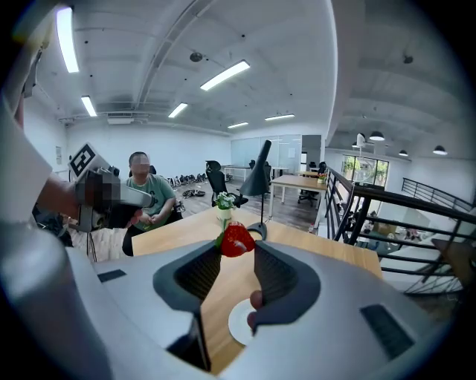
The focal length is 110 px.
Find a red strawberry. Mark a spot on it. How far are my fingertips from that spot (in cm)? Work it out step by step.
Where the fingertips would meet: pixel (232, 239), depth ≈ 10.7 cm
Red strawberry: pixel (236, 242), depth ≈ 9.6 cm
Ahead = object depth - fingertip depth = 9.6 - 10.7 = -1.1 cm
Right of the fingertips ≈ 0.5 cm
Down from the fingertips ≈ -0.3 cm
Total distance = √(ahead² + right² + down²) = √((-1.1)² + 0.5² + (-0.3)²) = 1.2 cm
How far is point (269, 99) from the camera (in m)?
3.67
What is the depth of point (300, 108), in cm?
366.8
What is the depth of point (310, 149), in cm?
440.9
